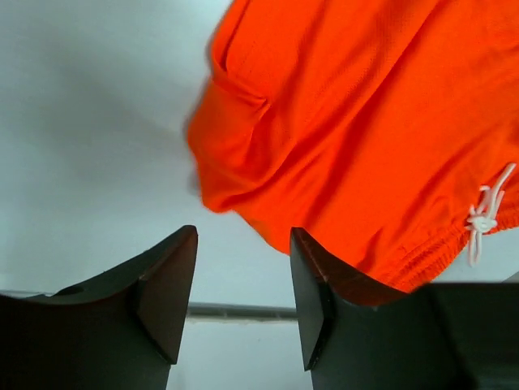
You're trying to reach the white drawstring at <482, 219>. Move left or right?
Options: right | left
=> right
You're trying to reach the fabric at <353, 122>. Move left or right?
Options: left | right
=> right
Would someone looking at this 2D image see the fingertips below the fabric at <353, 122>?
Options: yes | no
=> yes
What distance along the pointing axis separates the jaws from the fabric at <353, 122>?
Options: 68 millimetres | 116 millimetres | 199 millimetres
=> 116 millimetres
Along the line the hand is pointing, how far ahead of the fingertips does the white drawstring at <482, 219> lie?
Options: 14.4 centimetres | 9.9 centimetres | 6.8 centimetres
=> 14.4 centimetres
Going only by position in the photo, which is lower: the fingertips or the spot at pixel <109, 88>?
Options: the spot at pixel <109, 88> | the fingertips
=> the fingertips
